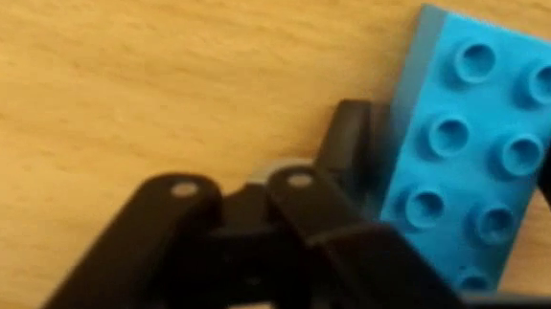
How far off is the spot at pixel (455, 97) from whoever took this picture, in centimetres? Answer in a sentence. Looking through the camera, the spot at pixel (455, 97) is about 14.6 centimetres away.
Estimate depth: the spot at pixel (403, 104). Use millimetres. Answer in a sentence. The camera is separated from the spot at pixel (403, 104) by 153 millimetres.
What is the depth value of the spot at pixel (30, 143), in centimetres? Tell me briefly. The depth of the spot at pixel (30, 143) is 16.3 centimetres.
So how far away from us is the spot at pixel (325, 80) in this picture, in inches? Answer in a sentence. In this image, the depth of the spot at pixel (325, 80) is roughly 6.3 inches.
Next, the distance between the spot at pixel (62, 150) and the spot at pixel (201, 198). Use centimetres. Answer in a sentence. Measured in 3D, the distance from the spot at pixel (62, 150) to the spot at pixel (201, 198) is 5.9 centimetres.
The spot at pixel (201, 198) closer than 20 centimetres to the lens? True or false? True.
